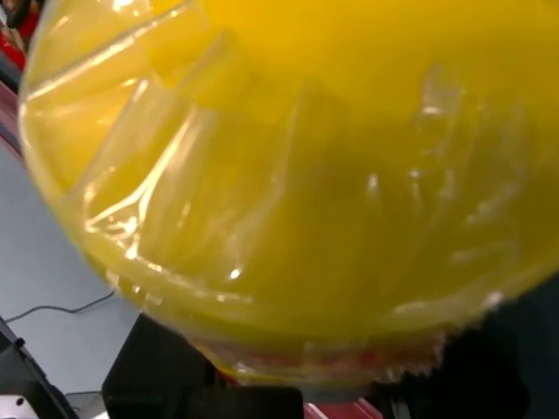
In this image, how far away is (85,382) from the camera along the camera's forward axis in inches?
44.54

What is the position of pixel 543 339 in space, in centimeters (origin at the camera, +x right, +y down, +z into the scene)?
(15.6, 7.7, 25.3)

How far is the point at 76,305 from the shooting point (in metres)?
1.211

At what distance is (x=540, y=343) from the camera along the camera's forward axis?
0.827 feet

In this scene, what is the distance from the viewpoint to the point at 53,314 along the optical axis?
1.226m

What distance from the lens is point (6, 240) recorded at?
133.6 cm

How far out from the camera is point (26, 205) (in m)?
1.385

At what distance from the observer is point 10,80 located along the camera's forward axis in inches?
16.40

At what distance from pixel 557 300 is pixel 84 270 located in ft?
4.202

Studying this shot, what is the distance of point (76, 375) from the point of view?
3.737 feet

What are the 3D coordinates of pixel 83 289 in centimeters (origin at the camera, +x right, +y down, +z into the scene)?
(-60.3, 24.7, 123.2)

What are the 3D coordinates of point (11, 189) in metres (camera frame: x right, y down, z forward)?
(-0.959, -0.071, 1.422)

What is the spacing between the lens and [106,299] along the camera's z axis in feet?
4.041
